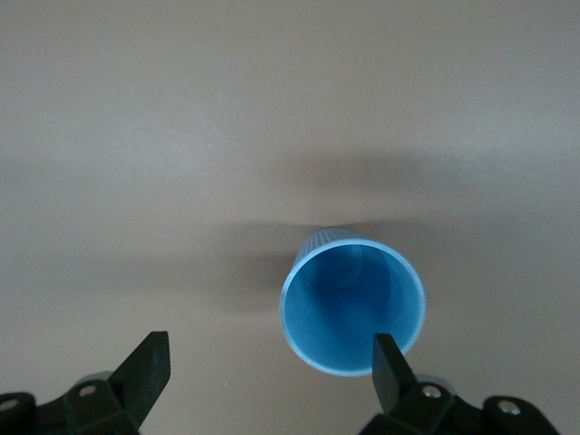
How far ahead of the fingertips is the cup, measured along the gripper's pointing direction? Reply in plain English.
13.6 cm ahead.

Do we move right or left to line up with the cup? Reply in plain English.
Right, I think.

